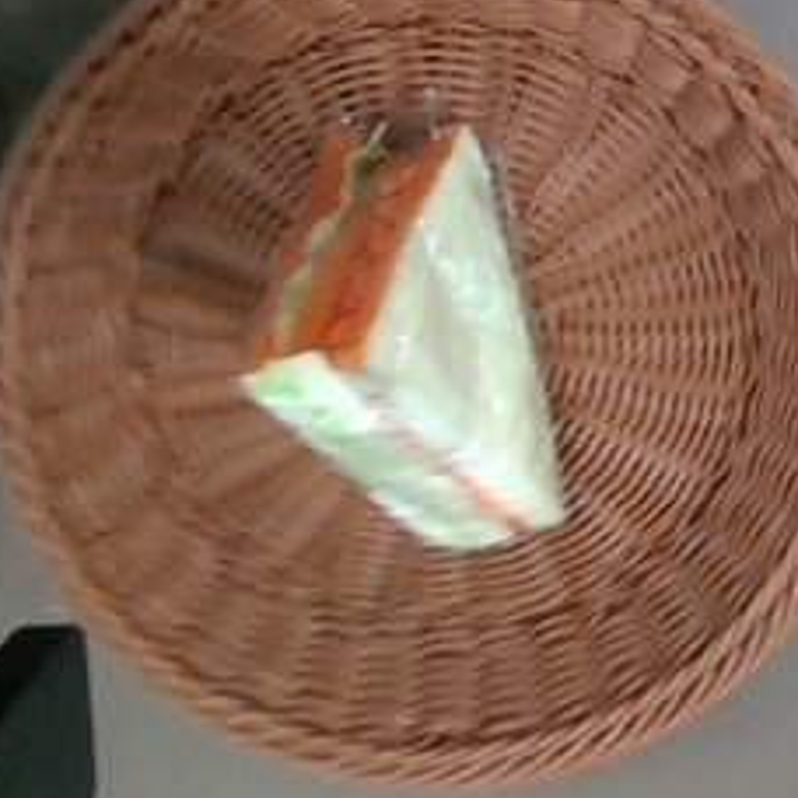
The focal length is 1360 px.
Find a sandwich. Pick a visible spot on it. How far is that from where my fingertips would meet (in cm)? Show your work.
Where the fingertips would meet: pixel (500, 649), depth ≈ 16.3 cm
Sandwich: pixel (414, 334), depth ≈ 37.4 cm
Forward = object depth − fingertip depth = 37.4 − 16.3 = 21.1 cm
Right of the fingertips ≈ -3.9 cm
Down from the fingertips ≈ -1.9 cm
Total distance = √(forward² + right² + down²) = √(21.1² + (-3.9)² + (-1.9)²) = 21.5 cm
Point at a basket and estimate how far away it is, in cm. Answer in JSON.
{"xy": [719, 516], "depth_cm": 47.9}
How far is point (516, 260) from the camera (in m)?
0.457
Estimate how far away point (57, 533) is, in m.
0.448
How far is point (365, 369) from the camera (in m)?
0.349
